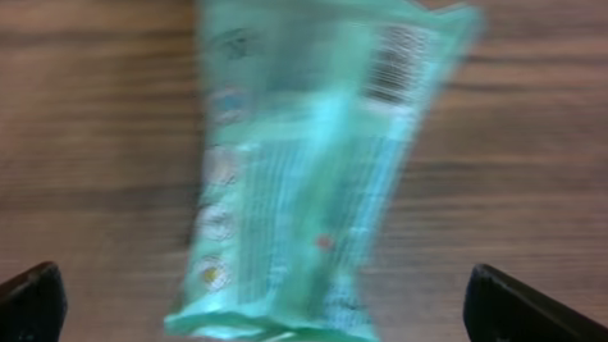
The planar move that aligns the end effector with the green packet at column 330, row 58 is 2 cm right and 4 cm up.
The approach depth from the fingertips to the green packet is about 5 cm.
